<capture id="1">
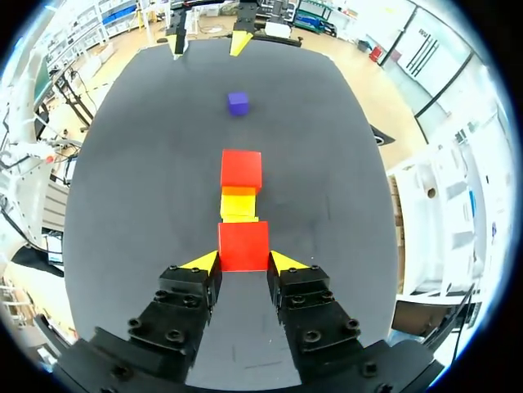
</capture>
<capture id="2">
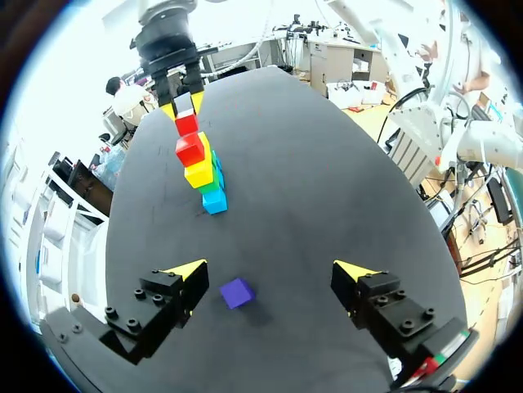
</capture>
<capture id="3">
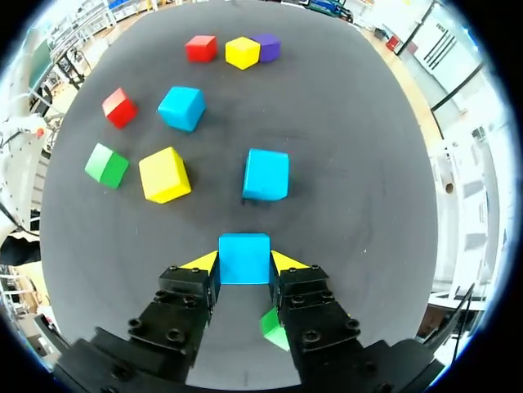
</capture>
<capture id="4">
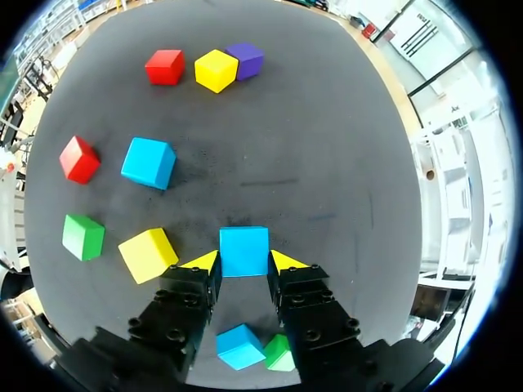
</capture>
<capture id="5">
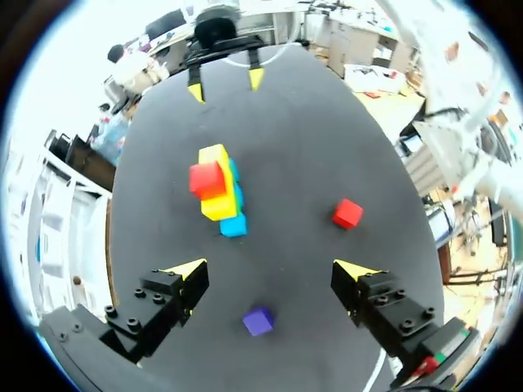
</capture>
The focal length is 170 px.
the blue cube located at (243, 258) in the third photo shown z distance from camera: 0.098 metres
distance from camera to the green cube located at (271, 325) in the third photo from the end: 0.102 metres
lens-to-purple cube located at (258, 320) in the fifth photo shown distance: 0.184 metres
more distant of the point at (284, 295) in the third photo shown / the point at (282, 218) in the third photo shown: The point at (282, 218) in the third photo shown
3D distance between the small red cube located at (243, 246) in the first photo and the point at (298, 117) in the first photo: 0.284 metres
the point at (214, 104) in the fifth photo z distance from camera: 0.370 metres
